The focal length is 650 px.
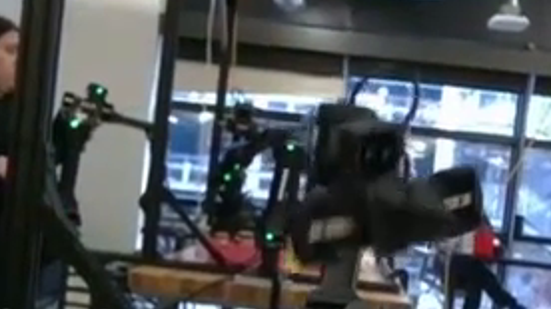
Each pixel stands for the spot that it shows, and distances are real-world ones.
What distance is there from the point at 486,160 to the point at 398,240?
4.04 m

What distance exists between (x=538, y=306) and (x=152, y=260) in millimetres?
3223

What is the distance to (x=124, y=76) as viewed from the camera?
10.349 ft

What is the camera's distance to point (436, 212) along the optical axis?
1.607 ft

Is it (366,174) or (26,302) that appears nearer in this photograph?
(366,174)

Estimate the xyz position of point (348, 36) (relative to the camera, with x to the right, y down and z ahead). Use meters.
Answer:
(0.497, -0.778, 4.443)

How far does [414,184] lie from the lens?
549mm

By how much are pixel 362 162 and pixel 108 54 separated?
279.6 centimetres

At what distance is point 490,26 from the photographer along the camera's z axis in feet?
13.90

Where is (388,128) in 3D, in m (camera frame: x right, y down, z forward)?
(0.099, -0.022, 0.570)

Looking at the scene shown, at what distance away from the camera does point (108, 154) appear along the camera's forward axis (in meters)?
2.75

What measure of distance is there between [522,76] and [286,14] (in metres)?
1.64

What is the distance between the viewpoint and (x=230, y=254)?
76.31 inches

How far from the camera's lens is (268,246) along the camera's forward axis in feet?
6.04

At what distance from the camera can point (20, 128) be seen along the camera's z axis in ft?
2.46

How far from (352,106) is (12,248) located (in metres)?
0.41

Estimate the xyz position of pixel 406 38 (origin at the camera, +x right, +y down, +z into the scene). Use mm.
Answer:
(881, -765, 4400)

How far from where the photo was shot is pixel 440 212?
48.7cm

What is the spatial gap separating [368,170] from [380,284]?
4.002 feet
